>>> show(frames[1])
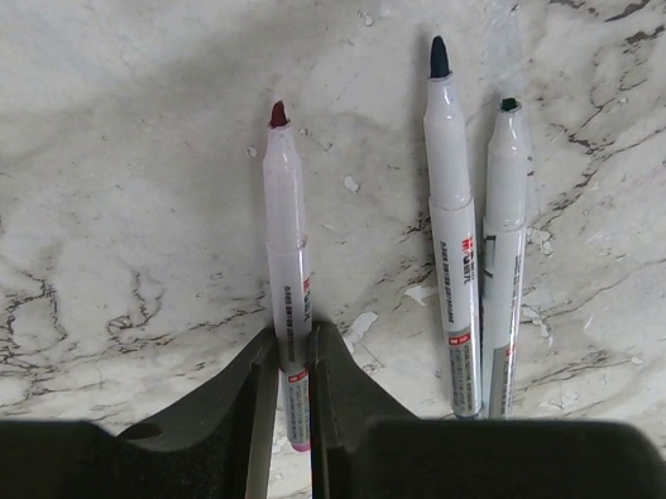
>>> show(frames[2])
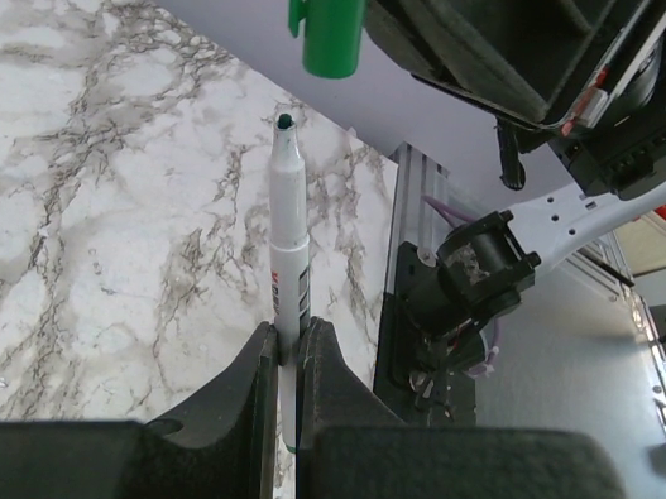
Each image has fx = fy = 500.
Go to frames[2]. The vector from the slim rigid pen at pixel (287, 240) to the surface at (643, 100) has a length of 20.3 cm.
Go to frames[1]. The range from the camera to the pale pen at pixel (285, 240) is 11.7 cm.
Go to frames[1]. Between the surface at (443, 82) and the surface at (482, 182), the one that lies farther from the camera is the surface at (482, 182).
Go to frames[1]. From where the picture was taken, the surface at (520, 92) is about 10.3 cm away.
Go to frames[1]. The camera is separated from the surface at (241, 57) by 9.2 cm.
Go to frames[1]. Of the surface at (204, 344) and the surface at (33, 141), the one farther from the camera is the surface at (204, 344).
